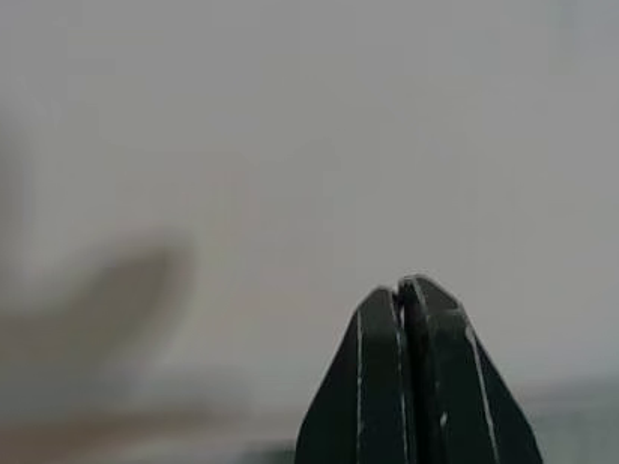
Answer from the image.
- Tell me whether the point at (364, 449) is closer to the camera than the point at (132, 301). (Y/N)
= Y
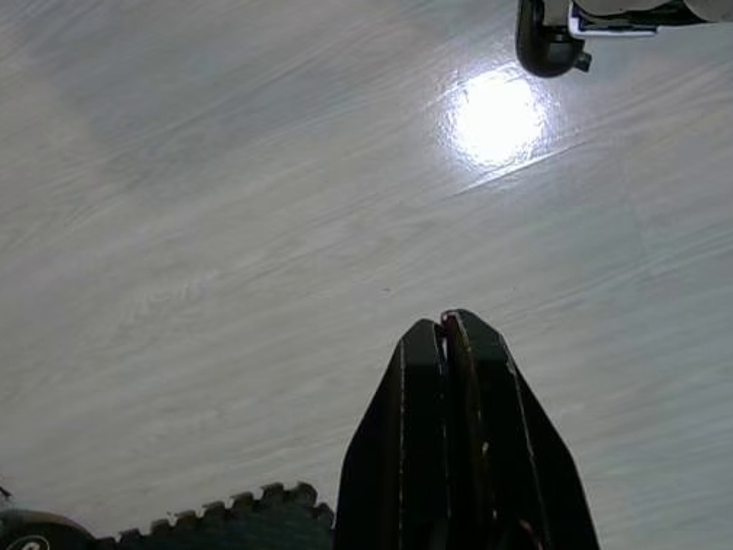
- Tell me whether the point at (420, 73) is closer to the camera than the point at (63, 251). (Y/N)
= Y
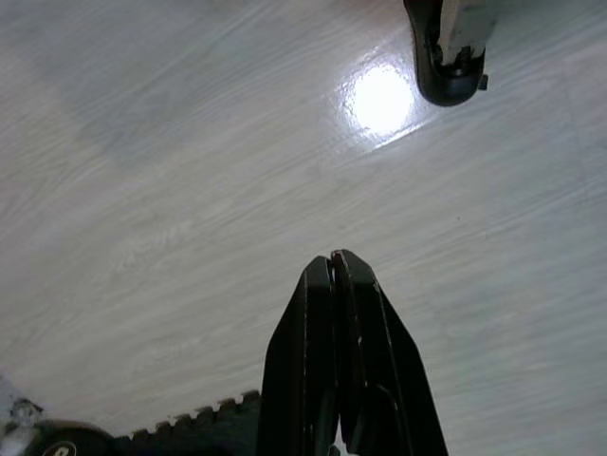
- Tell me whether the point at (573, 31) is closer to the camera than the point at (225, 266). (Y/N)
= Y
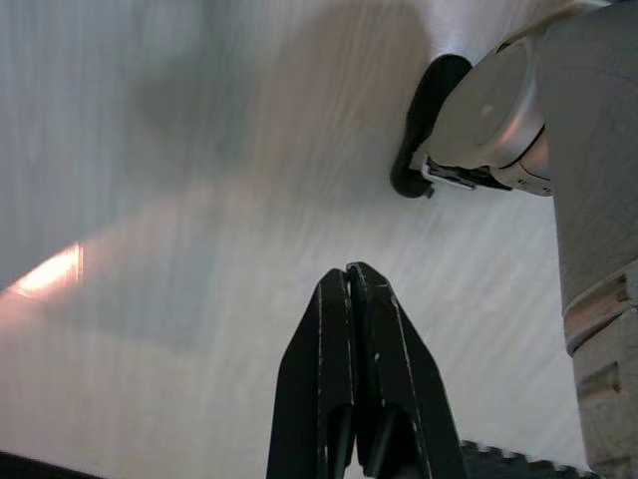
- Tell me whether the point at (526, 295) is closer to the camera than the point at (334, 18). (Y/N)
= N
